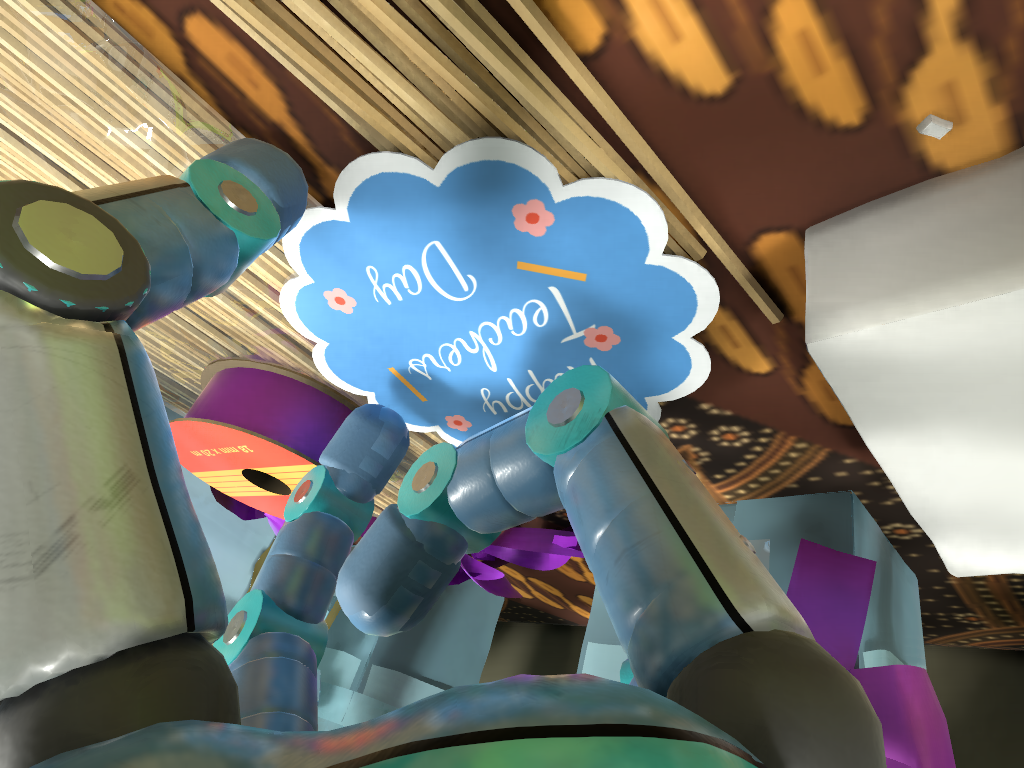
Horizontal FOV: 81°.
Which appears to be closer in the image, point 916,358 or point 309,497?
point 916,358

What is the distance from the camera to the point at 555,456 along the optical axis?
7.6 cm

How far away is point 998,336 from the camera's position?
0.071m

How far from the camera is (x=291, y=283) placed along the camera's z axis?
0.126 m

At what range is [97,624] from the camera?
4.0cm

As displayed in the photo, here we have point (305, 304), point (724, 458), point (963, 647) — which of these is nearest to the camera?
point (305, 304)

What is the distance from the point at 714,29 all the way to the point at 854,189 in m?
0.032

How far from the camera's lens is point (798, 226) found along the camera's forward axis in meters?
0.095

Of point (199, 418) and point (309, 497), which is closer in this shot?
point (309, 497)

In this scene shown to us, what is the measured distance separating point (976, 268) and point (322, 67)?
9.2cm

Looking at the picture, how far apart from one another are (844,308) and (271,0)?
91mm

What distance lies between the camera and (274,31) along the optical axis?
88mm

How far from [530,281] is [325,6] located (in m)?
0.052

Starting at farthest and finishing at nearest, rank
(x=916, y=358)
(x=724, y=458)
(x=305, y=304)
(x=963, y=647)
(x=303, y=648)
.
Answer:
(x=963, y=647) → (x=724, y=458) → (x=305, y=304) → (x=303, y=648) → (x=916, y=358)

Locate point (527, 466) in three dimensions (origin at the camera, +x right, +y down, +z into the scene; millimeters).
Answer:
(2, 11, 82)

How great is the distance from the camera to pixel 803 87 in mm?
79

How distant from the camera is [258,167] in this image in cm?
8.8

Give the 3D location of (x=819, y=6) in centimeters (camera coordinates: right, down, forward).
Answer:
(3.6, -4.5, 7.1)

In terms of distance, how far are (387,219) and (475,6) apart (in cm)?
3.8

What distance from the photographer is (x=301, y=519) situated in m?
0.120

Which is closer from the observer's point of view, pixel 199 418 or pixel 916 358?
pixel 916 358

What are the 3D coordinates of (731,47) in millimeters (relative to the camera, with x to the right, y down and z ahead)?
(28, -43, 77)
